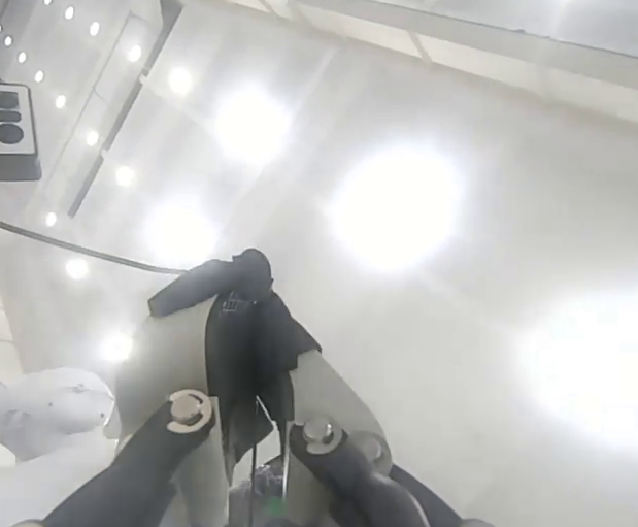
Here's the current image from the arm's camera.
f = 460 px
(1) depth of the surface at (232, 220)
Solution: 5130 millimetres
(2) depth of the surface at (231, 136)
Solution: 5305 millimetres
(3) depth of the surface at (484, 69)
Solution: 4713 millimetres
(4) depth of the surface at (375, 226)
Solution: 4745 millimetres
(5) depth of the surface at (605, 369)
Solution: 4050 millimetres
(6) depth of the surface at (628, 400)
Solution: 3972 millimetres
